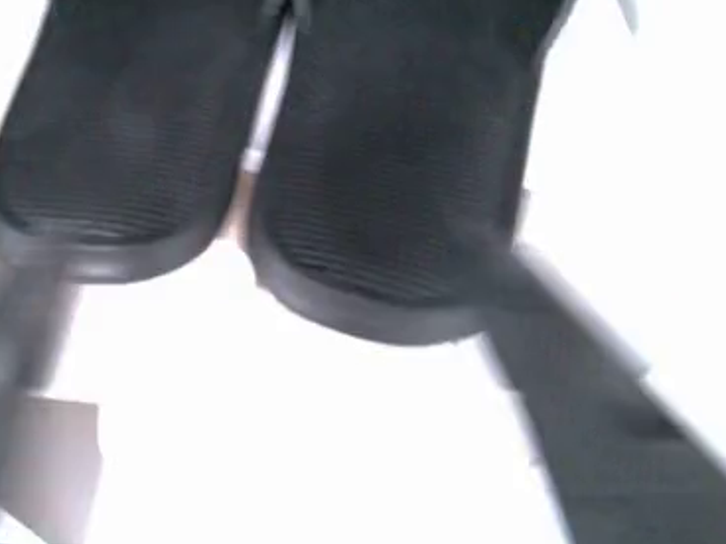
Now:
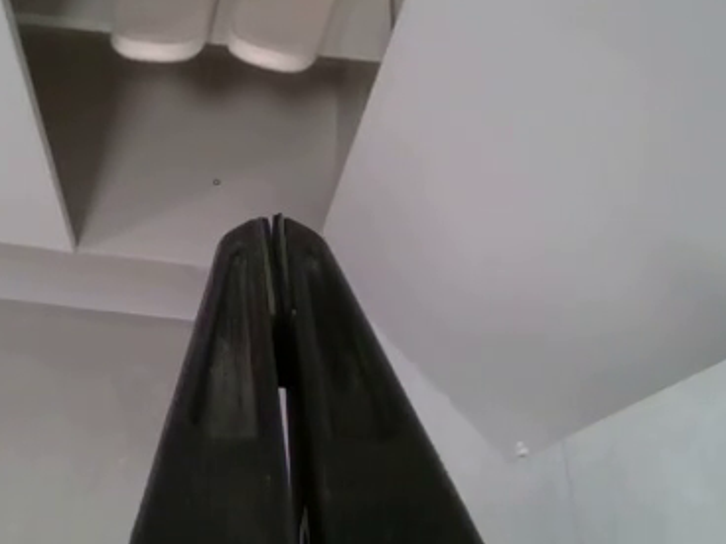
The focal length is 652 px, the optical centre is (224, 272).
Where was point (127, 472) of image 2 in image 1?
out of view
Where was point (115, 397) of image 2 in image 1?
out of view
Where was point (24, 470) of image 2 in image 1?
out of view
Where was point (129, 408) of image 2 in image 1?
out of view
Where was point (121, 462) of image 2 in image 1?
out of view
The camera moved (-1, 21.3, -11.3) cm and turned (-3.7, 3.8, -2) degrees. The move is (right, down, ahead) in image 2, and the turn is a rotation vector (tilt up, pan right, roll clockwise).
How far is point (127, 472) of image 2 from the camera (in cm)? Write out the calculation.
Match in image 1: out of view, so can't triangulate
Depth by eye: about 70.5 cm
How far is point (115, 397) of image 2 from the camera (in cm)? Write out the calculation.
Match in image 1: out of view, so can't triangulate
Depth by eye: about 74.5 cm
